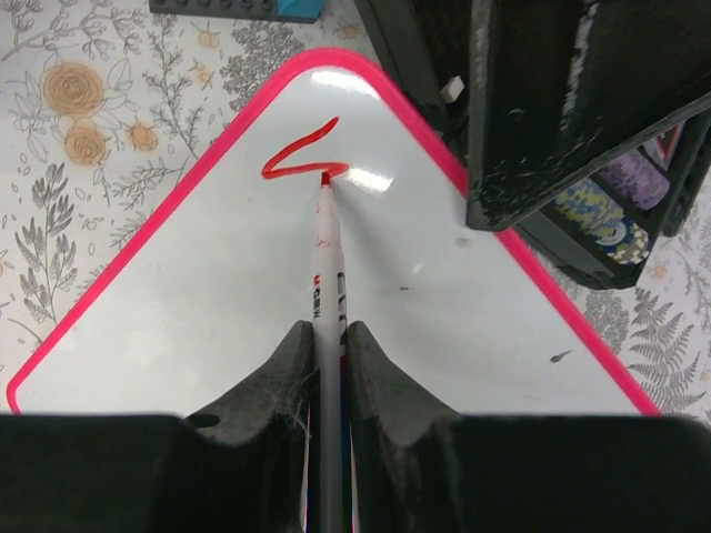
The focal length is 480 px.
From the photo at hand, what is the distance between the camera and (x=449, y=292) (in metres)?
0.17

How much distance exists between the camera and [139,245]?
0.652 feet

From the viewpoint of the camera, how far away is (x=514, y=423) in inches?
1.29

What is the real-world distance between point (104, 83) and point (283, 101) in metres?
0.25

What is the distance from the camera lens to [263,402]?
81 millimetres

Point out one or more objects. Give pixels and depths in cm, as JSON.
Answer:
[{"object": "whiteboard", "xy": [190, 300], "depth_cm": 20.5}, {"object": "marker", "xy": [331, 261], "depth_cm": 14.5}]

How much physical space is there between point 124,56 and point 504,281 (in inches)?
12.75

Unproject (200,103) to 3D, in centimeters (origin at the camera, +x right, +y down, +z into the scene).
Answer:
(-11.8, -12.4, 36.0)

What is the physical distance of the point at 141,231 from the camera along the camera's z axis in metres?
0.20

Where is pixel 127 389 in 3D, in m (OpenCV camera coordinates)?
(-0.120, 0.064, 0.244)

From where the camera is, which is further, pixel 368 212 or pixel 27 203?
pixel 27 203

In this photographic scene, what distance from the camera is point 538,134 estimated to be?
0.13 meters

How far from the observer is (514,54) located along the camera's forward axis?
0.398 ft

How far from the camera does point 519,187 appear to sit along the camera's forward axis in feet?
0.48

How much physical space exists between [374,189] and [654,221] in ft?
1.25

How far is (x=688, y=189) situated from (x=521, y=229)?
19.8 cm

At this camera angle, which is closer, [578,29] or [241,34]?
[578,29]
